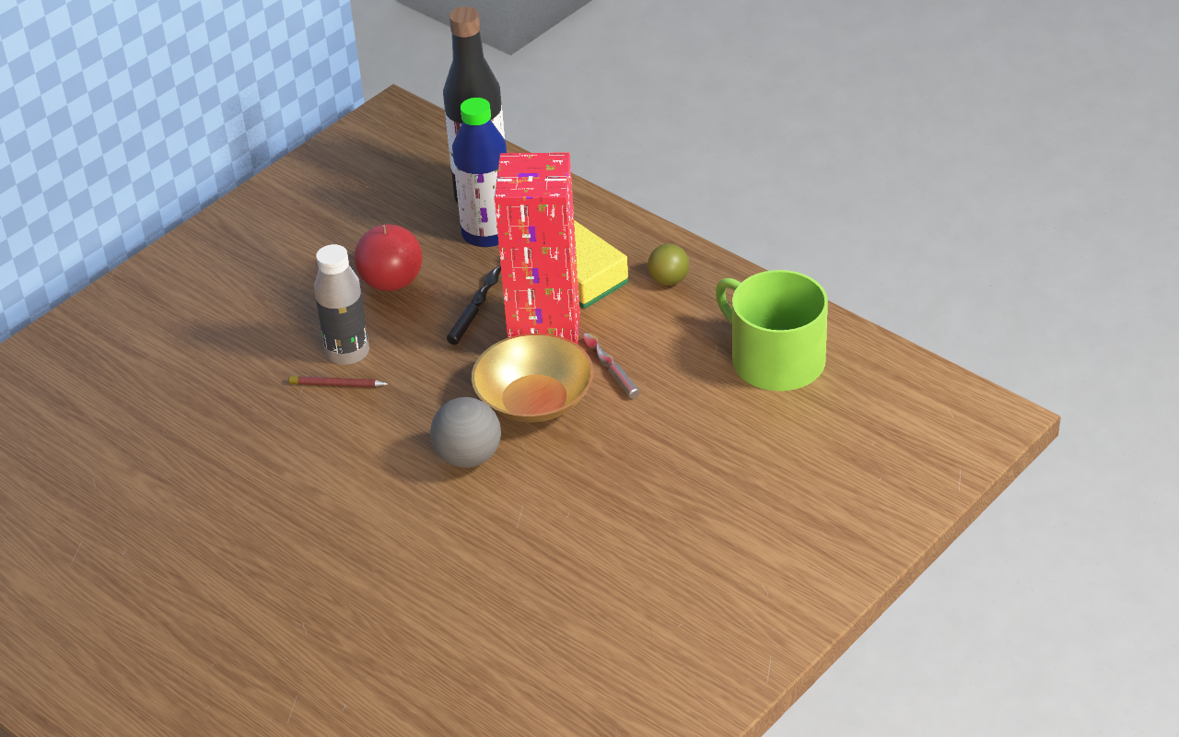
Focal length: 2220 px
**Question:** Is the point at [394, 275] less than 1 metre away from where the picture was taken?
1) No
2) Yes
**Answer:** 1

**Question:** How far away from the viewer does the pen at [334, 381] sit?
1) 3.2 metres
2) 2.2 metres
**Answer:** 2

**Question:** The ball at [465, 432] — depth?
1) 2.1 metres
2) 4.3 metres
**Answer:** 1

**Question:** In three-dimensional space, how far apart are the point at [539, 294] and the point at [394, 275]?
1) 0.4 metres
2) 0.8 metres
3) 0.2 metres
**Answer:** 3

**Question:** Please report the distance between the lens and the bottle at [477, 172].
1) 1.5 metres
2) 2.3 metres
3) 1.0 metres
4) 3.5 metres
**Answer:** 2

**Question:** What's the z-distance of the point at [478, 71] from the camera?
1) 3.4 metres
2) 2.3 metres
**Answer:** 2

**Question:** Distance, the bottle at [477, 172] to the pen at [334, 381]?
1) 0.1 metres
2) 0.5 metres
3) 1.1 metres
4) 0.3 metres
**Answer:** 4

